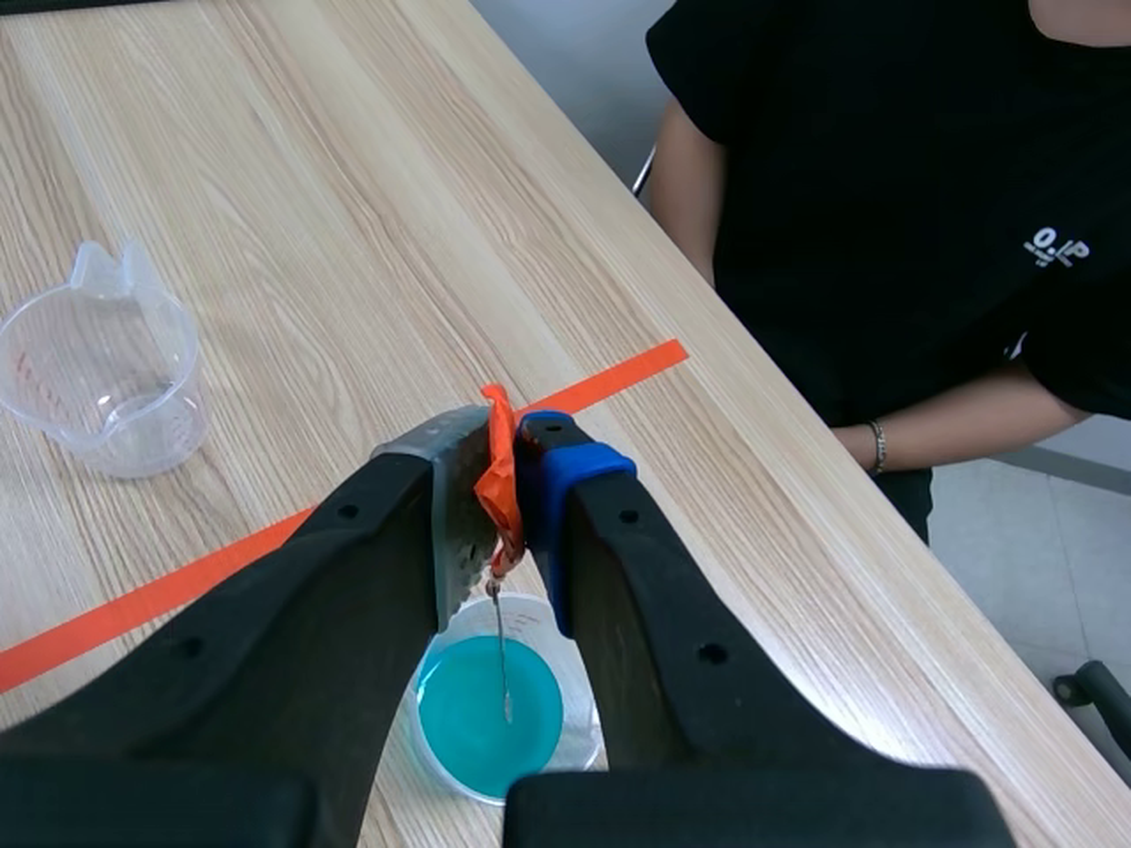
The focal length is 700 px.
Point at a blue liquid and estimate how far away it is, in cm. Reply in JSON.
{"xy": [485, 751], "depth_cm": 36.3}
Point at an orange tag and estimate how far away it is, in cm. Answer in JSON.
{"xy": [497, 490], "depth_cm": 11.2}
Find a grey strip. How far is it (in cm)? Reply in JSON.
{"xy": [1043, 460], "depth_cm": 147.2}
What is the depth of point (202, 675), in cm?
6.0
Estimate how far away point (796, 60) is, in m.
0.564
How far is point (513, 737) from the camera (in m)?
0.371
